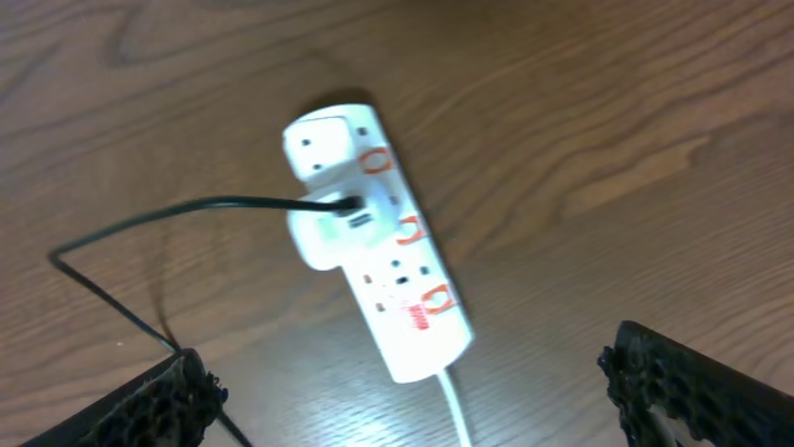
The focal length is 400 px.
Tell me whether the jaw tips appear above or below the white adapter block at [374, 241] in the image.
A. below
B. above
A
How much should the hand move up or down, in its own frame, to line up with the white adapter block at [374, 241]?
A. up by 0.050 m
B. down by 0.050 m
B
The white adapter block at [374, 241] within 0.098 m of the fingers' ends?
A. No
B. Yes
A
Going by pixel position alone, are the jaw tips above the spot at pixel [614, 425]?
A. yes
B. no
A
